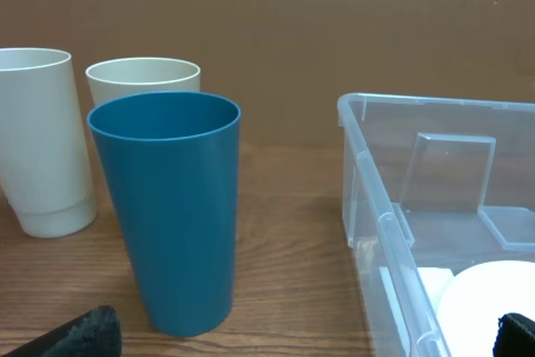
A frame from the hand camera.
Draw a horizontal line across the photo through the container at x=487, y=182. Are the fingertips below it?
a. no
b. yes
b
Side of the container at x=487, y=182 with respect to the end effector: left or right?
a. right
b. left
a
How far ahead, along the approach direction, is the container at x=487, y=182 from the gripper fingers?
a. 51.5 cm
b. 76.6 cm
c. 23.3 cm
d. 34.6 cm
d
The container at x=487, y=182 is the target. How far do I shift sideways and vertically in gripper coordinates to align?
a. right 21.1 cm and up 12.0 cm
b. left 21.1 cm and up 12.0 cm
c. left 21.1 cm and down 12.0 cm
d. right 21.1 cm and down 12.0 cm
d
